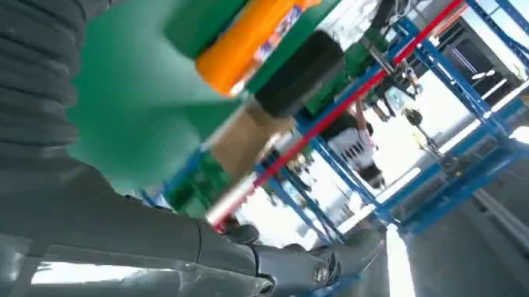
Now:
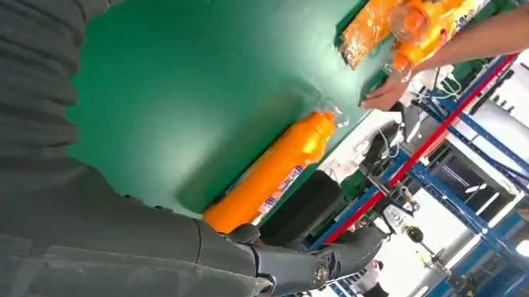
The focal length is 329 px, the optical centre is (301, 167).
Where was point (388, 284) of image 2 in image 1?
[383, 165]
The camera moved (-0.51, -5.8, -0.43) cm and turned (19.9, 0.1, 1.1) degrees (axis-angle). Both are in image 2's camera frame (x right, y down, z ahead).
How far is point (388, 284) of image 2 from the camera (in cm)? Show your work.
In image 1: (383, 165)
Lens distortion: small
With the camera's turn undone = (383, 165) rotated by (-19.9, -0.1, -1.1) degrees = (388, 282)
Disparity in y = 282 - 284 = -2 px, too small to triangulate
Estimated depth ≈ 544.1 cm
